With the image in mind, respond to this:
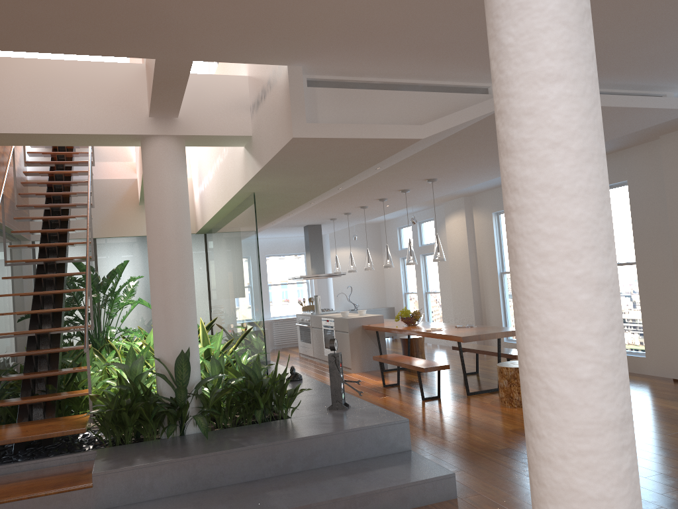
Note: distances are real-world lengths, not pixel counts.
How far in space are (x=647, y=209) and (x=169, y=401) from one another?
5698 millimetres

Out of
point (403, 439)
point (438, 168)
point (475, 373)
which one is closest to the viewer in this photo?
point (403, 439)

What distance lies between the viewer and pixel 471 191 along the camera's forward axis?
9.65 m

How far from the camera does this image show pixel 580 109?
575mm

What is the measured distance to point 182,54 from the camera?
326 centimetres

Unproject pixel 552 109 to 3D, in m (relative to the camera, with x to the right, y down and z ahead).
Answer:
(0.21, -0.14, 0.57)

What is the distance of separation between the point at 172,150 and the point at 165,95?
590 mm

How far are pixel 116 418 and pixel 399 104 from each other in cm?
297

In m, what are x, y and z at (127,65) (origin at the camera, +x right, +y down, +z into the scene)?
(-1.55, -1.39, 4.31)

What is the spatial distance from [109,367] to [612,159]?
622 centimetres

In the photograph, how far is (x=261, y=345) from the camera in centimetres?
545

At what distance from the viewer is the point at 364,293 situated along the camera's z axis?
13714 mm

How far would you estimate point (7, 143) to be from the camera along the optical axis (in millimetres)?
4256

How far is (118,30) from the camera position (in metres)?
2.90

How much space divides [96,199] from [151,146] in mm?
4295

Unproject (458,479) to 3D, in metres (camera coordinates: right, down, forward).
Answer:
(0.80, 1.51, 3.94)

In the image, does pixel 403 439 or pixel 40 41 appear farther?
pixel 403 439

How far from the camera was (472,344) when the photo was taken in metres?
8.07

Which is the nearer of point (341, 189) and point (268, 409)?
point (268, 409)

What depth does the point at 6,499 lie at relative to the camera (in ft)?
10.9

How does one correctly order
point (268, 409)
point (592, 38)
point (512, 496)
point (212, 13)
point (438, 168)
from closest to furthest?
point (592, 38), point (212, 13), point (512, 496), point (268, 409), point (438, 168)

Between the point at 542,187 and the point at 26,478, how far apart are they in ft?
13.4

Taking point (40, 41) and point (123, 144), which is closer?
point (40, 41)
